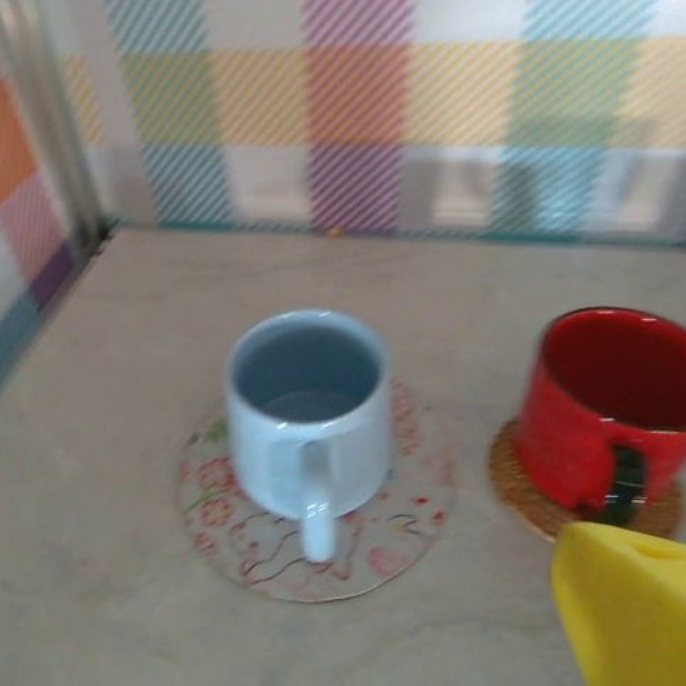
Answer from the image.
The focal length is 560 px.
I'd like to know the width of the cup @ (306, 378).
9.0 centimetres
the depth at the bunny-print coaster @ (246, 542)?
32.9 centimetres
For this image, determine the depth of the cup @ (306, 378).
37.6 centimetres
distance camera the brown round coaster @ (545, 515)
32.0 centimetres
